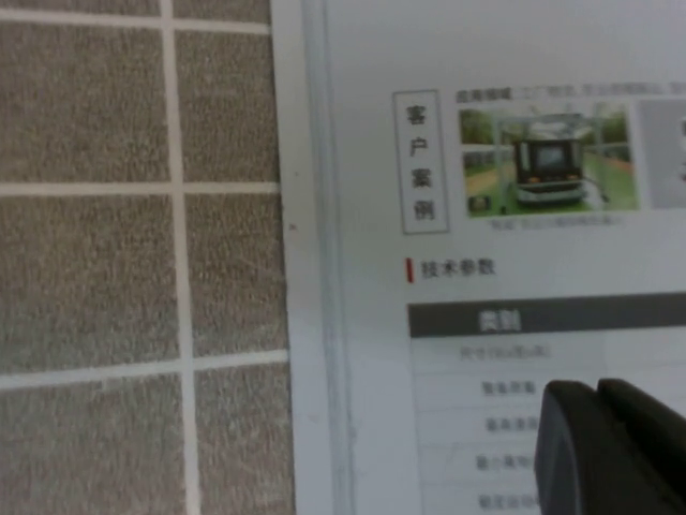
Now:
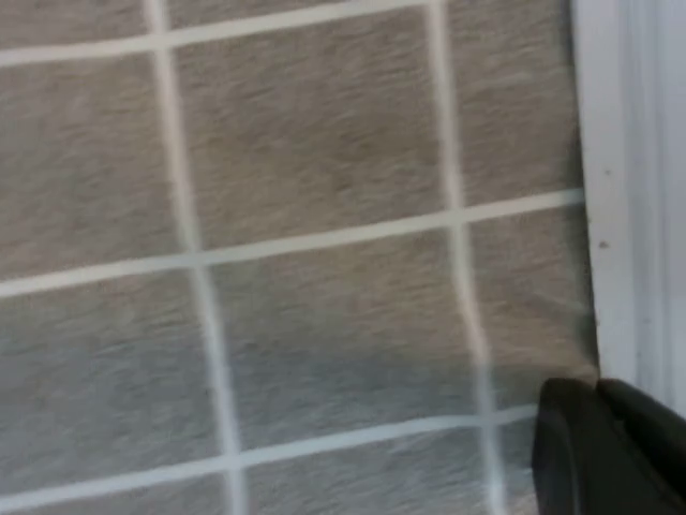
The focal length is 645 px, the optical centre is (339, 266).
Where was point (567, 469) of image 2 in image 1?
on the gripper
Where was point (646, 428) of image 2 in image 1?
on the gripper
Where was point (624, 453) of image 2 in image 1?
on the gripper
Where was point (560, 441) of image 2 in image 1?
on the gripper
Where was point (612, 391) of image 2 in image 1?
on the gripper
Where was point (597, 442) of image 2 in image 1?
on the gripper
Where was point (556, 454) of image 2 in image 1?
on the gripper
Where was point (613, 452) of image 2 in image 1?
on the gripper
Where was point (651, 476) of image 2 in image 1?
on the gripper
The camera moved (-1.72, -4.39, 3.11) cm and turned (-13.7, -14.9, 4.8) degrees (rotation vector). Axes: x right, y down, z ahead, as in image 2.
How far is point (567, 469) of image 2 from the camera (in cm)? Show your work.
Same point in image 1: it moves with the camera, so can't triangulate
Depth: about 9.7 cm
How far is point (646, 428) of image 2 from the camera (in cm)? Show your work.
Same point in image 1: it moves with the camera, so can't triangulate
Depth: about 9.3 cm
